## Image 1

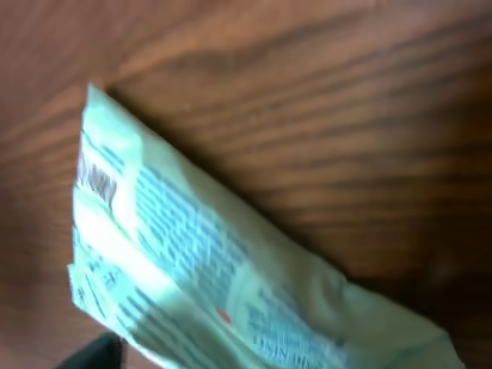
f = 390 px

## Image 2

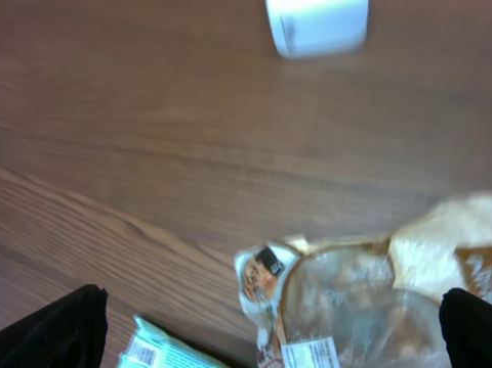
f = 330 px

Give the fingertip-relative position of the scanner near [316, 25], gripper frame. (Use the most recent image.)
3.0 centimetres right / 7.6 centimetres up / 26.6 centimetres forward.
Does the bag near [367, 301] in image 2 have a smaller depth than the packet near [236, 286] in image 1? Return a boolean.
False
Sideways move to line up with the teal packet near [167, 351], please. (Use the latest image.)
9.3 centimetres left.
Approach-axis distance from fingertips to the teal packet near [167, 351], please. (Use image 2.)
11.3 centimetres.
